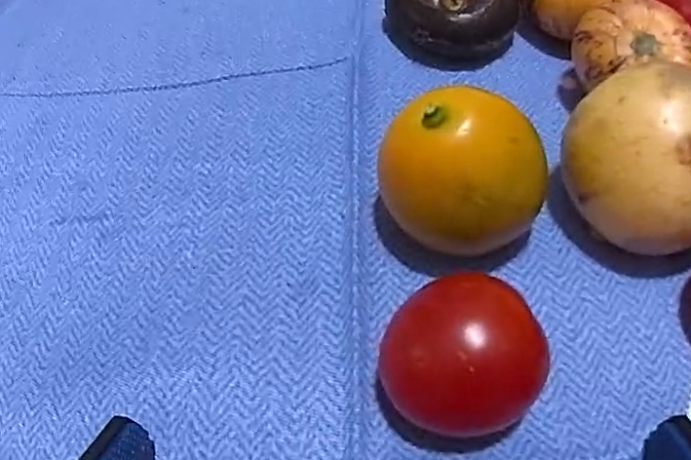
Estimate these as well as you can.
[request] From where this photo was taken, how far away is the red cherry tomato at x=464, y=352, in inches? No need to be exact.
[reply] 4 in.
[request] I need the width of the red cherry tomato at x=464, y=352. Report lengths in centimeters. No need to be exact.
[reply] 3 cm.
